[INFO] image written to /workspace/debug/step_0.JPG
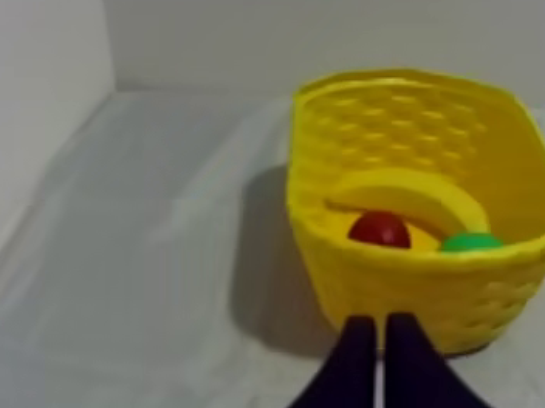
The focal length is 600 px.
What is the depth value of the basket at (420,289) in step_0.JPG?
Approx. 33.9 cm.
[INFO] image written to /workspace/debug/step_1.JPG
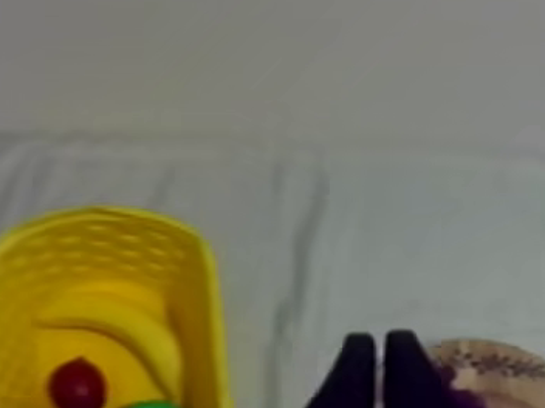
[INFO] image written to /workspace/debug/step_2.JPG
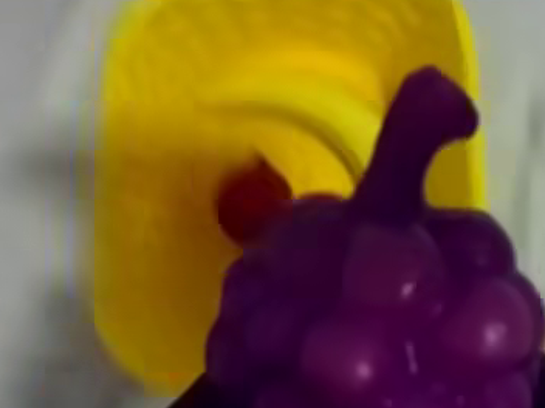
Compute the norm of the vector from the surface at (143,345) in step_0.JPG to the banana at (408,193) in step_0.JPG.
Approx. 25.2 cm.
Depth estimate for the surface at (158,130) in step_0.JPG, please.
Approx. 67.9 cm.
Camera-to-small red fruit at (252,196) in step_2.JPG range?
Approx. 36.4 cm.
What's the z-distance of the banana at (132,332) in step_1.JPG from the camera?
Approx. 52.4 cm.
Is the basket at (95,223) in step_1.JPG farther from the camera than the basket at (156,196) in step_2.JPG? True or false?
True.
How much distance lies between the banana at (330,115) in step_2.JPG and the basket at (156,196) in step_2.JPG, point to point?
Approx. 12.2 cm.
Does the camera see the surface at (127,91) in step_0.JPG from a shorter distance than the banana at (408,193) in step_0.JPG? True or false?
False.
